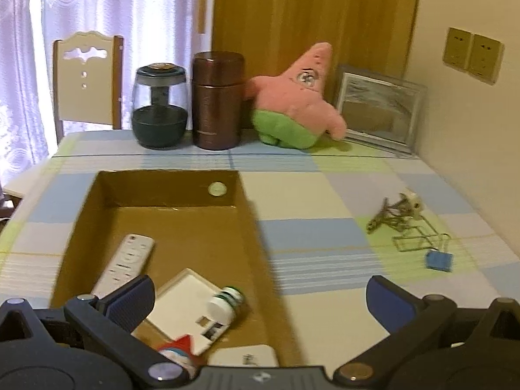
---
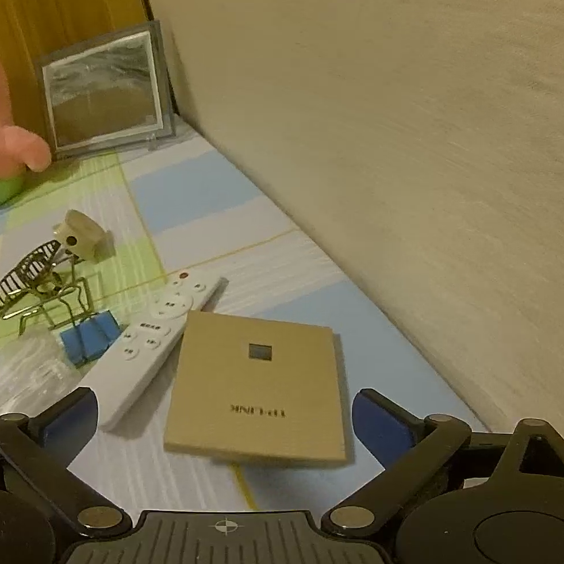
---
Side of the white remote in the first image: left.
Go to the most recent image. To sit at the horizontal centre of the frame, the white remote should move right.
